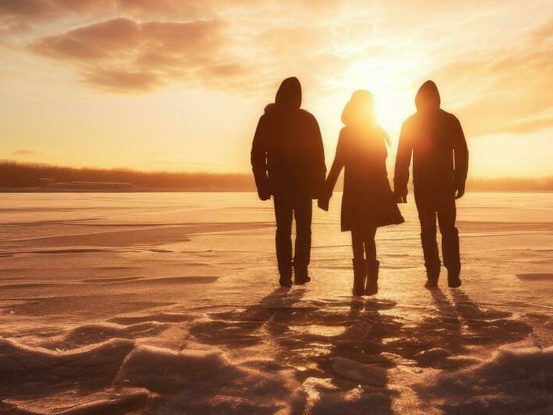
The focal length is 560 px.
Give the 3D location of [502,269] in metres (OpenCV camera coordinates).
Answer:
(2.76, 0.76, 6.46)

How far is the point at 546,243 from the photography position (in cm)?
913

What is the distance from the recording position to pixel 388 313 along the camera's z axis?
443cm

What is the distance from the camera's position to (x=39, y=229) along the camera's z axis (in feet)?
45.2

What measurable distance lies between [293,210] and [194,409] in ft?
11.1

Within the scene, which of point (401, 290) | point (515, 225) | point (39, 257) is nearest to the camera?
point (401, 290)

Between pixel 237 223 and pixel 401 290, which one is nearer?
pixel 401 290

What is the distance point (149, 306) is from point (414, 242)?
20.8 ft

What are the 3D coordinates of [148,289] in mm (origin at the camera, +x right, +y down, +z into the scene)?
(-1175, 778, 5782)

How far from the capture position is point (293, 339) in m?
3.77

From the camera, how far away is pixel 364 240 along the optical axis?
211 inches

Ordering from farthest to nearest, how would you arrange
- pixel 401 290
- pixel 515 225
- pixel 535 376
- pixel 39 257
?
pixel 515 225, pixel 39 257, pixel 401 290, pixel 535 376

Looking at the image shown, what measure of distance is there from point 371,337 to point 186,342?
1.19 metres

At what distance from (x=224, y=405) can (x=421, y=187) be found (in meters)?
3.54

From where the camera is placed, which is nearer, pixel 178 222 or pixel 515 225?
pixel 515 225

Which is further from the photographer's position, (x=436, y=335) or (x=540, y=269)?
(x=540, y=269)

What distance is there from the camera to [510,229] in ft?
40.4

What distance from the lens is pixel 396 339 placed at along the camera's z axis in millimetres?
3666

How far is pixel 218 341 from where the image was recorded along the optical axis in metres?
3.76

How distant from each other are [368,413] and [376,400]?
0.15m

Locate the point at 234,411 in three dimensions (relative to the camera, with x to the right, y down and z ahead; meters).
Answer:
(-0.15, 0.89, 2.59)

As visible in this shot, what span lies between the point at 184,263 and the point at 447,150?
149 inches

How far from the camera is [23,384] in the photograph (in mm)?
3198
